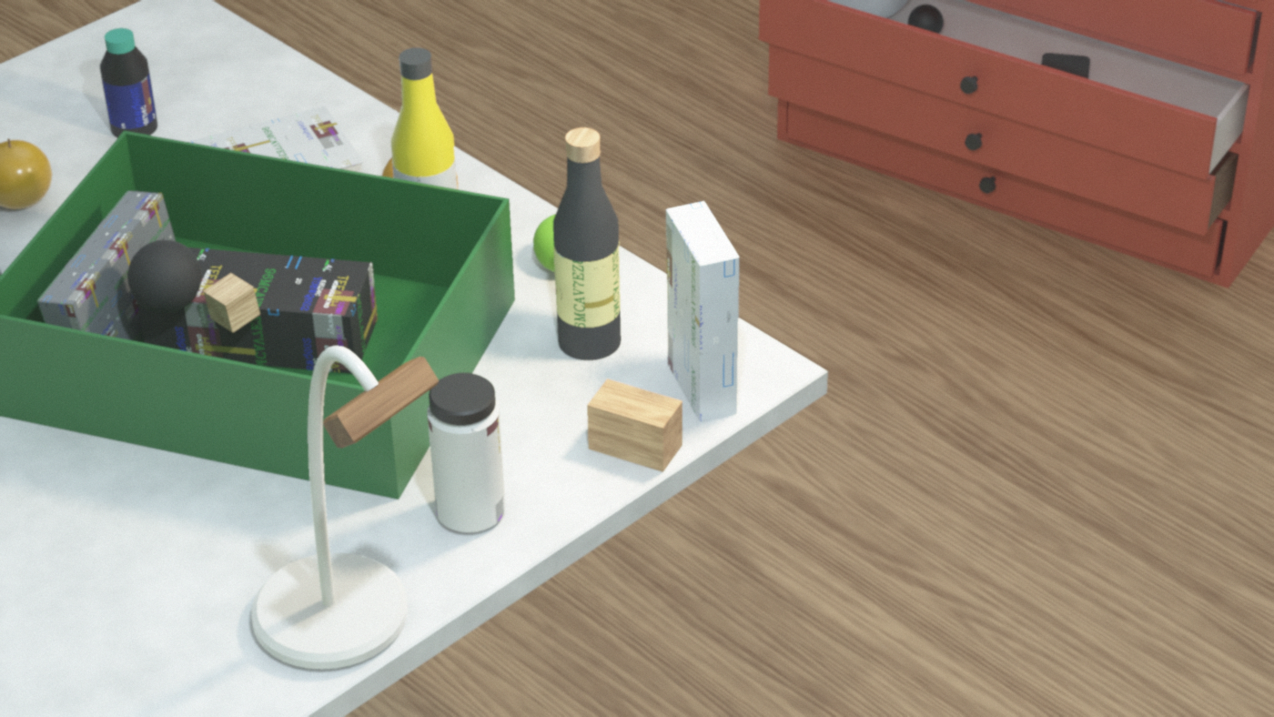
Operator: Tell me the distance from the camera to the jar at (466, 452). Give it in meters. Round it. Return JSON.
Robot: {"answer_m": 2.1}
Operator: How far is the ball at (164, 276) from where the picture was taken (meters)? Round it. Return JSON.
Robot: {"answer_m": 2.3}
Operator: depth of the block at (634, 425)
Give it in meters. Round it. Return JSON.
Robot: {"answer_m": 2.2}
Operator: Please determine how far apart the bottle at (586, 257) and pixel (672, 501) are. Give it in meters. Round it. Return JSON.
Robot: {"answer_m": 1.3}
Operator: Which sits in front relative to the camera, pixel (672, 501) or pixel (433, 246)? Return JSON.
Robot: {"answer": "pixel (433, 246)"}
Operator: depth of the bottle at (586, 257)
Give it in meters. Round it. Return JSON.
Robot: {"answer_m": 2.3}
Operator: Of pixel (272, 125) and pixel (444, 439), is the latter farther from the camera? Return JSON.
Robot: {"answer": false}
